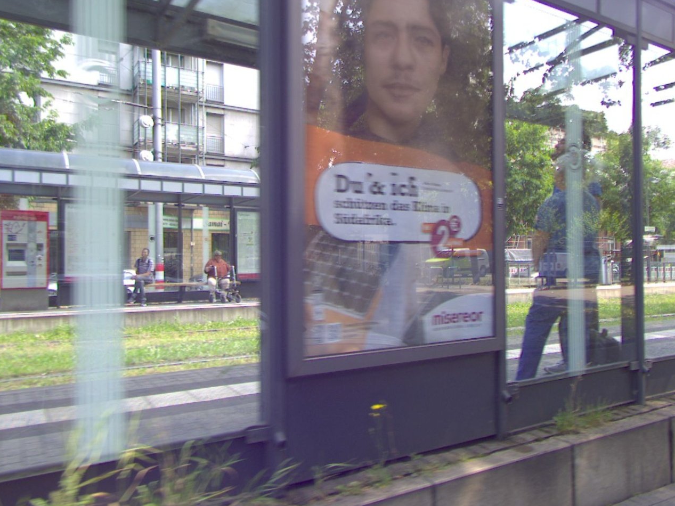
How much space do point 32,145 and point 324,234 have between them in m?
19.4

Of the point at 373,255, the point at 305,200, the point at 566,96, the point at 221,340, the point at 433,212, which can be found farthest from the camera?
the point at 221,340

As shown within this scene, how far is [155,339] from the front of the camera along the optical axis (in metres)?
8.07

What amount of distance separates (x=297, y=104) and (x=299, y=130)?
0.10 meters

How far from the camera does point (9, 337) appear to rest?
8306 mm

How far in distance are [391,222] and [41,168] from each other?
9231 millimetres

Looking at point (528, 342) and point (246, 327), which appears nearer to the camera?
point (528, 342)

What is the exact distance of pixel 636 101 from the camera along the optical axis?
3.69 meters

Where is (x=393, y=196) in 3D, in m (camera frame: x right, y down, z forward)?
(0.26, -0.26, 2.50)

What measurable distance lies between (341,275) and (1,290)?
34.2 feet

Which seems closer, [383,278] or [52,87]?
[52,87]

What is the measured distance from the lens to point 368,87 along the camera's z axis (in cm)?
241

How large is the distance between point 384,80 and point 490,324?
51.9 inches

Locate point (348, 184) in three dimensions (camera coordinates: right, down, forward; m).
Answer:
(0.05, -0.30, 2.36)

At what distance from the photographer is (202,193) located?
13.2 m

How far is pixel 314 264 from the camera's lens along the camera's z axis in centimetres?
226

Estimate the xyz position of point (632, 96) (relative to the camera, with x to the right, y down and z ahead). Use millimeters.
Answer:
(1961, -1008, 3665)

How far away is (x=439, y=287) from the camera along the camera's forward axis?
2719mm

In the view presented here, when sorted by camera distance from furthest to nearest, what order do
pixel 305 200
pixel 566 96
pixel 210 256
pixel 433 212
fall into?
pixel 210 256, pixel 566 96, pixel 433 212, pixel 305 200

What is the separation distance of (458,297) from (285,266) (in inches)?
42.3

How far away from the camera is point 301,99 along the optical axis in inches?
85.7

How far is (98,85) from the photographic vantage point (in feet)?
5.79

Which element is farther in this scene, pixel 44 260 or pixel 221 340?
pixel 44 260
